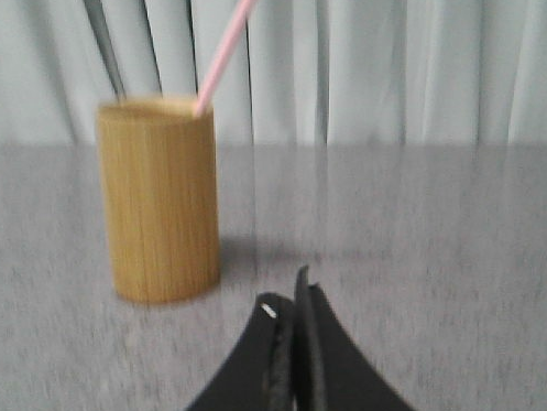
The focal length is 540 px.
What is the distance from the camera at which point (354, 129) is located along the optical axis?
2.534 feet

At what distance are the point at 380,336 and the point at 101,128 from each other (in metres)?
0.223

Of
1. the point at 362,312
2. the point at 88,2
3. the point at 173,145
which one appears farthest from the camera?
the point at 88,2

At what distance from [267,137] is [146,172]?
0.449 m

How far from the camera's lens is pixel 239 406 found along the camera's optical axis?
0.242 feet

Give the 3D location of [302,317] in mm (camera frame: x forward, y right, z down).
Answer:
(99, 5, 20)

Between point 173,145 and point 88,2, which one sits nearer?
point 173,145

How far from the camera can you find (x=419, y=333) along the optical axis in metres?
0.349

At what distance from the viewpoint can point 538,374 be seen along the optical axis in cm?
30.9

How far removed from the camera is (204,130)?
0.363 meters

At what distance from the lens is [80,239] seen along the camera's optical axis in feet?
1.626

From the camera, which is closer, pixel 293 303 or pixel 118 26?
pixel 293 303

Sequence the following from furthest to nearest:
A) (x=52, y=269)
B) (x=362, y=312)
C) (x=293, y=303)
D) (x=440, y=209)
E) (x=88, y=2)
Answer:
1. (x=88, y=2)
2. (x=440, y=209)
3. (x=52, y=269)
4. (x=362, y=312)
5. (x=293, y=303)

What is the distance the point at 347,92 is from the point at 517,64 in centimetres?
22.8

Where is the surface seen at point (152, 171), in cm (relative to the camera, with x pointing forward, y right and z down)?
(35.1, -7.8, -2.2)

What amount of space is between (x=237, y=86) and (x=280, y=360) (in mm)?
703

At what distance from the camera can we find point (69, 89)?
783 mm

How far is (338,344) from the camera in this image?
90 millimetres

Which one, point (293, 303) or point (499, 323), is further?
point (499, 323)

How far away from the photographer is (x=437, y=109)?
74.4 centimetres

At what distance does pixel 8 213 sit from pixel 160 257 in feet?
0.892

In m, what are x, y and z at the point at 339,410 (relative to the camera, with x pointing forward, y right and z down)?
(0.072, 0.009, 0.026)

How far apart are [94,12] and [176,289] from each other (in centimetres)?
50.2
